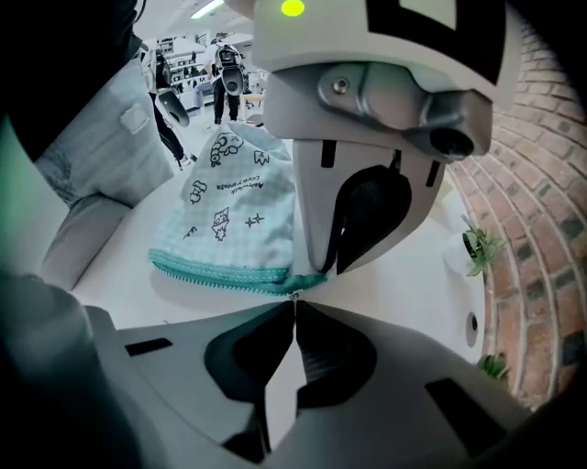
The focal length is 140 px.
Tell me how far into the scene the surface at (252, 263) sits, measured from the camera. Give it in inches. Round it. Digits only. 4
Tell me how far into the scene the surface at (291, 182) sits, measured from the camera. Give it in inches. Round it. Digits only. 6
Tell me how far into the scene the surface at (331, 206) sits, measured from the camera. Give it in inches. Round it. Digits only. 4
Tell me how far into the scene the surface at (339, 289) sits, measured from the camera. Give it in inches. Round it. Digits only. 5
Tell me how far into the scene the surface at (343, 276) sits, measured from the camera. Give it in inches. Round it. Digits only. 5
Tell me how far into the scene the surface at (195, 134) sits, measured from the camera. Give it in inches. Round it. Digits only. 71
